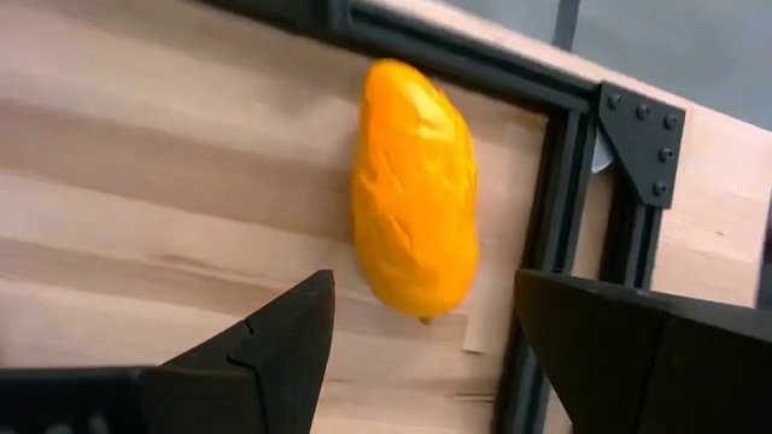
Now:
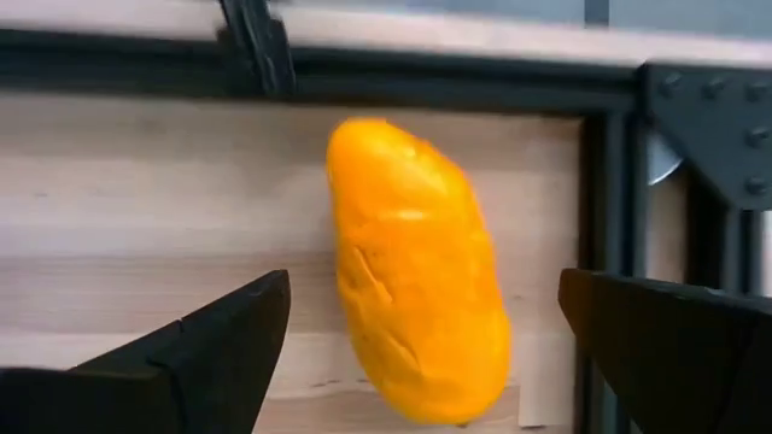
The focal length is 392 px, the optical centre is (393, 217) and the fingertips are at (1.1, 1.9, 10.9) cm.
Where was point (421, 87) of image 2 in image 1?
[441, 55]
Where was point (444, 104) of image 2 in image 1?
[453, 75]
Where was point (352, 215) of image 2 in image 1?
[382, 124]
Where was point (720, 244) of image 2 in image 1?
[630, 228]
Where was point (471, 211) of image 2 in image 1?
[467, 146]
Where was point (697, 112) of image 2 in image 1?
[630, 126]
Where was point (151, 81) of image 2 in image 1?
out of view
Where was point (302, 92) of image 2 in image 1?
[350, 31]
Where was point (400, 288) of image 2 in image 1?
[411, 184]
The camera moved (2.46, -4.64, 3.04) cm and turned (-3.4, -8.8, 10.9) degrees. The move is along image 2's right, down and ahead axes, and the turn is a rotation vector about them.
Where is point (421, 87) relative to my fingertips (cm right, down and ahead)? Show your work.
Same point in image 1: (441, 55)
Lens distortion: small
Without the rotation = (441, 55) rotated by (3.4, 8.8, -10.9) degrees = (470, 10)
Disparity in y = 10 - 87 = -77 px
Pixels from centre = 10 - 217 = -207 px
Depth = (focal length * move down - pixels from centre * move ahead) / disparity = (392 * (-4.64) - (-207) * 3.04) / (-77) = (-1818.88 - (-629.28)) / (-77) = -1189.6 / (-77) = 15.4 cm
Right of the camera = (x - centre x) * depth / focal length = (421 - 393) * 15.4 / 392 = 1.1 cm
Down from the camera = (y - centre y) * depth / focal length = (87 - 217) * 15.4 / 392 = -5.1 cm
Offset = (right, down, depth) - fingertips = (1.1, -5.1, 15.4) - (1.1, 1.9, 10.9) = (0.0, -7.0, 4.5) cm
Is that point where the fingertips would close? no
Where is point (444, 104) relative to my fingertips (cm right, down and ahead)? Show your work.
Same point in image 1: (453, 75)
Lens distortion: small
Without the rotation = (453, 75) rotated by (3.4, 8.8, -10.9) degrees = (486, 28)
Disparity in y = 28 - 104 = -76 px
Pixels from centre = 28 - 217 = -189 px
Depth = (focal length * move down - pixels from centre * move ahead) / disparity = (392 * (-4.64) - (-189) * 3.04) / (-76) = (-1818.88 - (-574.56)) / (-76) = -1244.32 / (-76) = 16.4 cm
Right of the camera = (x - centre x) * depth / focal length = (444 - 393) * 16.4 / 392 = 2.1 cm
Down from the camera = (y - centre y) * depth / focal length = (104 - 217) * 16.4 / 392 = -4.7 cm
Offset = (right, down, depth) - fingertips = (2.1, -4.7, 16.4) - (1.1, 1.9, 10.9) = (1.0, -6.6, 5.5) cm
Is that point where the fingertips would close? no
